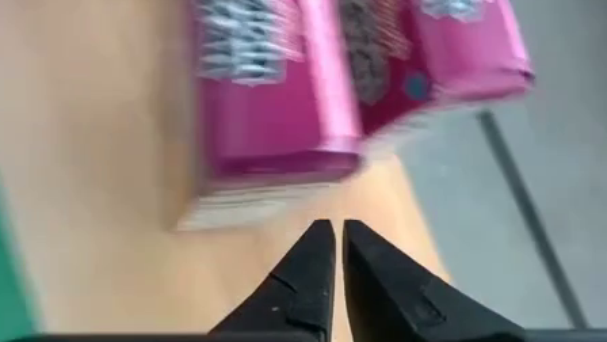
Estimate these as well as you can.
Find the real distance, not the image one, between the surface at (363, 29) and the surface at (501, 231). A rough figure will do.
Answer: It's about 151 centimeters.
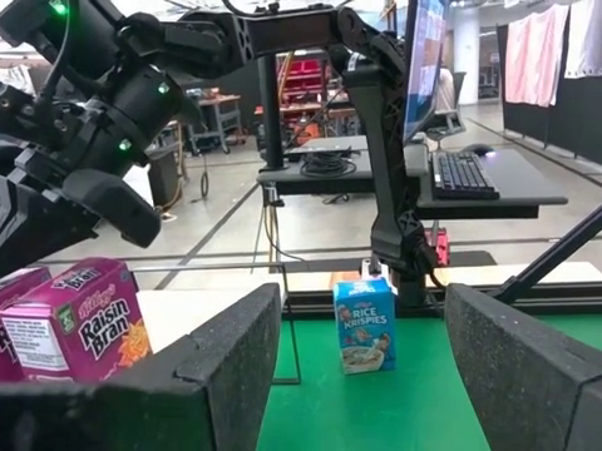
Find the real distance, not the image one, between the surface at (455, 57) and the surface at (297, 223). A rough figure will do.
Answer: It's about 318 centimeters.
